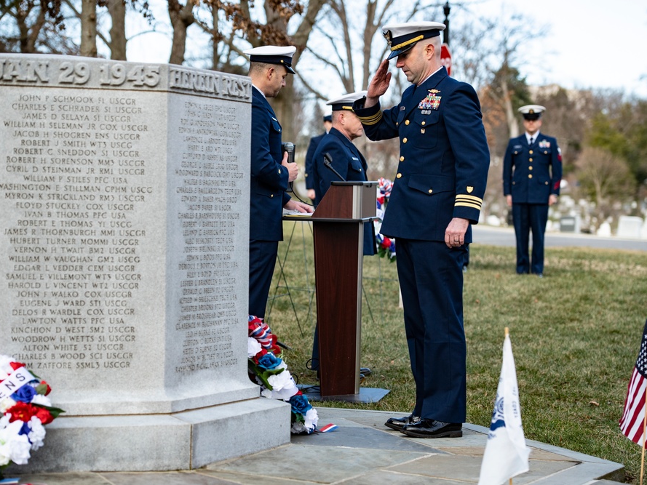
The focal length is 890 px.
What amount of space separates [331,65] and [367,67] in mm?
1235

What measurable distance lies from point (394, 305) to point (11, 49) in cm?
1910

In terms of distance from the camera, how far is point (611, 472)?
14.5 feet

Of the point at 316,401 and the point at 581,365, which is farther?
the point at 581,365

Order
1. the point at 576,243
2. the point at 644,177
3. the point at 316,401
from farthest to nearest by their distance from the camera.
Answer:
the point at 644,177, the point at 576,243, the point at 316,401

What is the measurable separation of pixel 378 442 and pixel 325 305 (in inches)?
62.4

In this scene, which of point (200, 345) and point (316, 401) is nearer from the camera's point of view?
point (200, 345)

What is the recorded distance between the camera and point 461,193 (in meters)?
4.87

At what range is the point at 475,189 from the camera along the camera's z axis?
485cm

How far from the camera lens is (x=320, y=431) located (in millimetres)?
5070

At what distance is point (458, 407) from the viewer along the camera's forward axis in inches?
199

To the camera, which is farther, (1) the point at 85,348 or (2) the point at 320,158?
(2) the point at 320,158

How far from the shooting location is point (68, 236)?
4.24 metres

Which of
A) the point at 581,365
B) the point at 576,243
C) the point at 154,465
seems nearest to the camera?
the point at 154,465

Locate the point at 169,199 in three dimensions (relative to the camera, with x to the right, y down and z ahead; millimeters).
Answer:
(-749, -209, 4330)

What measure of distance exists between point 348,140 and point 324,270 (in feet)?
5.08

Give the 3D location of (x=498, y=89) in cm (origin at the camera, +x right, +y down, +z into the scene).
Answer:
(964, -840, 4884)

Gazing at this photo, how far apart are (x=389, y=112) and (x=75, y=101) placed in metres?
2.12

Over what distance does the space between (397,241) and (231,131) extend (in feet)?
4.09

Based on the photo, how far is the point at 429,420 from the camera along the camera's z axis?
5.08 metres

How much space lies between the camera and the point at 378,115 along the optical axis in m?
5.58

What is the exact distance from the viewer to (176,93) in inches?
171

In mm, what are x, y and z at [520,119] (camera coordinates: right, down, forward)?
(12951, -8076, 58381)
